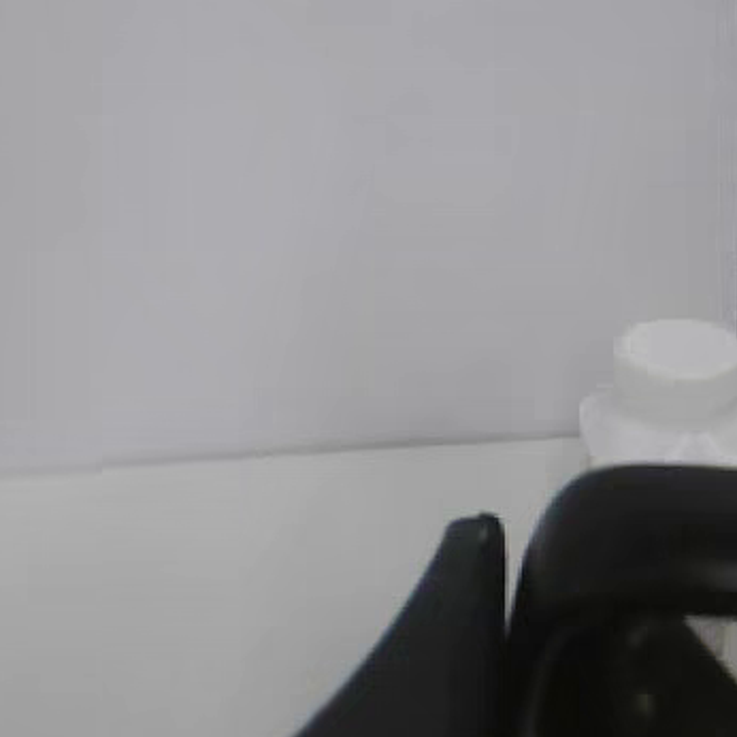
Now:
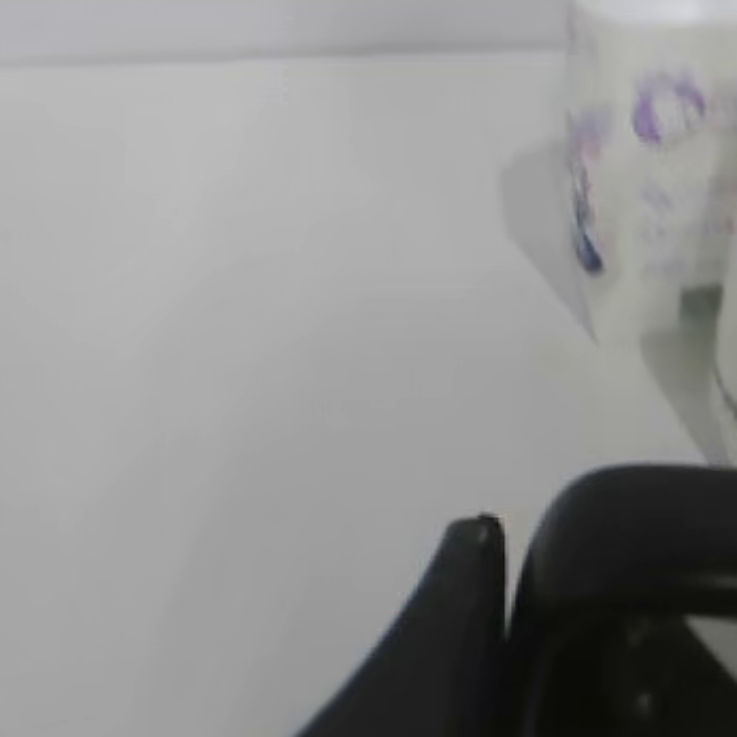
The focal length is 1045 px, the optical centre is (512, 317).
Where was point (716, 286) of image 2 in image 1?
hidden
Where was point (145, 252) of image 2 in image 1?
[217, 649]
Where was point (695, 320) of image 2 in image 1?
hidden
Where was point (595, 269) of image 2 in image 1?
hidden
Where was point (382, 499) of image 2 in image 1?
out of view
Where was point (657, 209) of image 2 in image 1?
hidden
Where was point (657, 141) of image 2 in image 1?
hidden
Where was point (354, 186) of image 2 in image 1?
[391, 576]
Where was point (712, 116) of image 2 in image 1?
hidden
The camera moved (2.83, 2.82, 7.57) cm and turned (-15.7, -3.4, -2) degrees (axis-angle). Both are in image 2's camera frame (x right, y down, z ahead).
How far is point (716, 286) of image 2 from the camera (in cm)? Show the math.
Match in image 1: hidden, so can't triangulate
Depth by eye ~ 26.5 cm
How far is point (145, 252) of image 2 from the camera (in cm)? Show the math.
Match in image 1: (217, 649)
Lens distortion: small
With the camera's turn undone = (217, 649) rotated by (15.7, 3.4, 2) degrees = (289, 341)
Parallax in x = 289 - 145 = 144 px
Pixels from centre = 289 - 512 = -223 px
Depth = (focal length * move right - pixels from centre * move ahead) / parallax = (1045 * 2.83 - (-223) * 7.57) / 144 = (2957.35 - (-1688.11)) / 144 = 4645.46 / 144 = 32.3 cm
